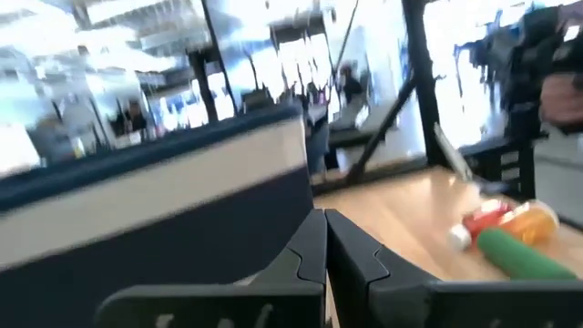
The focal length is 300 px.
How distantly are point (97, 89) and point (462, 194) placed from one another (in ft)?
13.89

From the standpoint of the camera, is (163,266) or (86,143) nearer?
(163,266)

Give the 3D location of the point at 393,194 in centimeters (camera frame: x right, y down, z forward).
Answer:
(21.4, 5.9, 63.1)

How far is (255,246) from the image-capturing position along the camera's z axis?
0.19 meters

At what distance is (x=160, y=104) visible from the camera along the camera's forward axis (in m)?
3.72

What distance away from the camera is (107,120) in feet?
12.08

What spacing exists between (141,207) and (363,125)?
0.99 m

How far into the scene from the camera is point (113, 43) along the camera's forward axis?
3.60m

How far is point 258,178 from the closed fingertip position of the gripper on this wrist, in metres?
0.08

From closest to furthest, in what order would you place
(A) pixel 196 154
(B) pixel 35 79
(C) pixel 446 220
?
(A) pixel 196 154
(C) pixel 446 220
(B) pixel 35 79

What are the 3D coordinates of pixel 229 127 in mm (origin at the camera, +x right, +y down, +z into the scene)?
(-37, -23, 168)

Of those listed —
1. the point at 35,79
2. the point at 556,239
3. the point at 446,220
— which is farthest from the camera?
the point at 35,79

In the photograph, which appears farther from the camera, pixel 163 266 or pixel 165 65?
pixel 165 65

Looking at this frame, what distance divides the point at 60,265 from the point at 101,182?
5.8 cm

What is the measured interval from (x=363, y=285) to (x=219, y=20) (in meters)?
1.25

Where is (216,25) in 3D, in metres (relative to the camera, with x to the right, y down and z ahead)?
(-0.288, -0.529, 1.092)

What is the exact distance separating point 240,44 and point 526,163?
1.11 meters

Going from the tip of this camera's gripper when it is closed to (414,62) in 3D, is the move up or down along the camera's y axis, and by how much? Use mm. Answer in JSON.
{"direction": "up", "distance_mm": 255}

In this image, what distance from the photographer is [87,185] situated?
0.498 ft

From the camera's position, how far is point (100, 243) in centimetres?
16.5

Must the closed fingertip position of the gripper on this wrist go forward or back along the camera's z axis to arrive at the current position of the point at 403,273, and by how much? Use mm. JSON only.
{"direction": "back", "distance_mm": 50}

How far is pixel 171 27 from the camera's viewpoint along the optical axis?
3.74 metres

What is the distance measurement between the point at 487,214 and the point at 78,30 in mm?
4501

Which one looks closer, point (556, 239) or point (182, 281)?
point (182, 281)

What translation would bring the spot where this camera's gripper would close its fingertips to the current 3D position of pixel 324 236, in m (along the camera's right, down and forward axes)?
(-0.002, 0.000, -0.029)

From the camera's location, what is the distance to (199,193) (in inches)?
6.69

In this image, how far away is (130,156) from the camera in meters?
0.15
